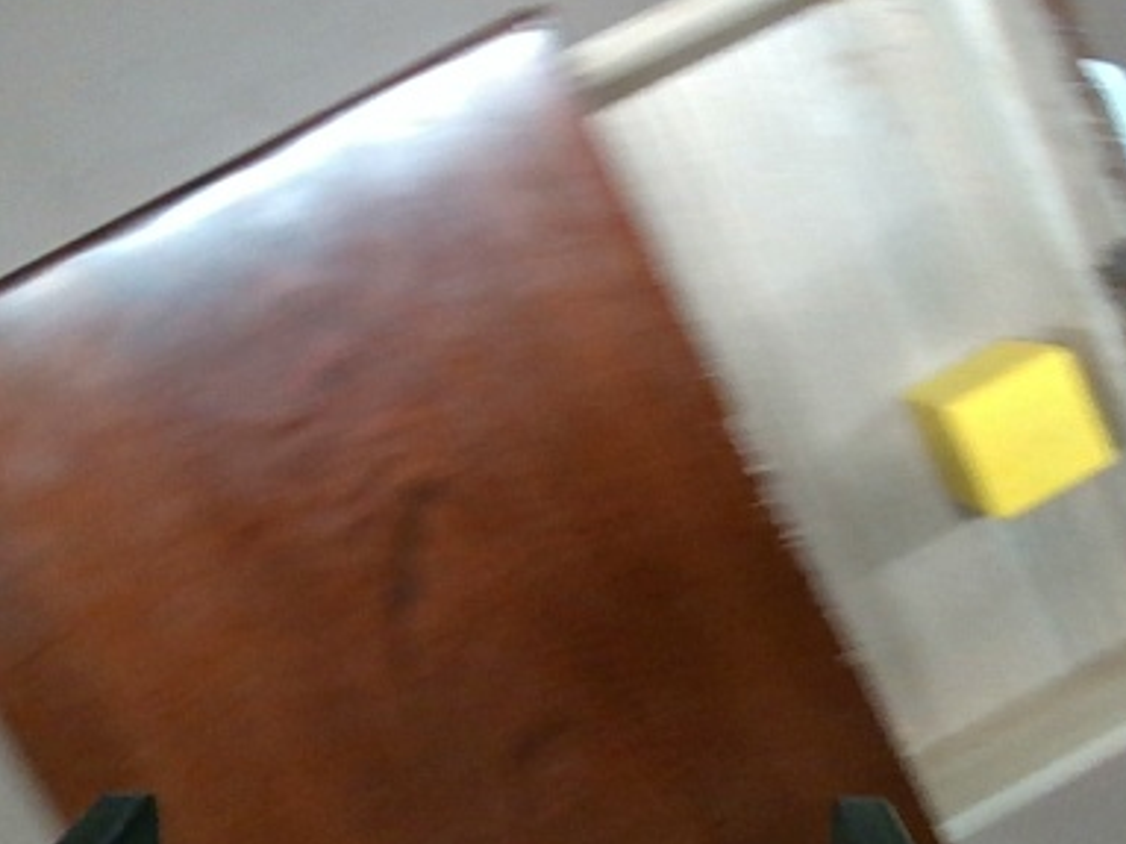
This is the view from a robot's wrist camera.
Input: How wide does the small bright yellow cube measure?
a. 3.3 cm
b. 6.0 cm
Output: b
Input: What is the depth value of the small bright yellow cube?
a. 23.3 cm
b. 75.2 cm
c. 13.0 cm
d. 41.9 cm
Output: d
